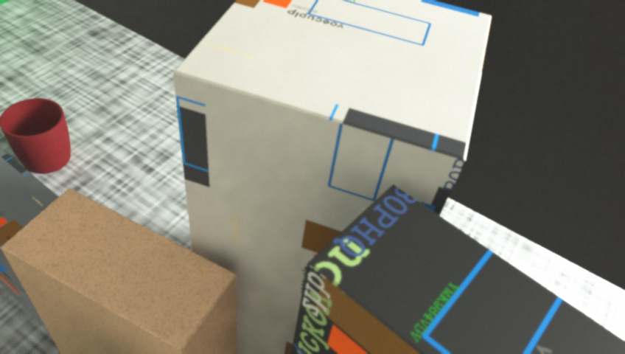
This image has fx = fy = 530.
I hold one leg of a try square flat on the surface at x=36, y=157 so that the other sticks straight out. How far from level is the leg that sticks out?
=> About 5°
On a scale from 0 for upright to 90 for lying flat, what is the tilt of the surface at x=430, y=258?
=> About 90°
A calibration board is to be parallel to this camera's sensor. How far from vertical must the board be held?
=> About 48°
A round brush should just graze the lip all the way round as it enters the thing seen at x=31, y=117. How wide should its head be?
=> About 5 cm
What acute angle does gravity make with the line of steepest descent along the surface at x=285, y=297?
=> About 0°
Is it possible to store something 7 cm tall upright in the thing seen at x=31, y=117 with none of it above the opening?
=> No
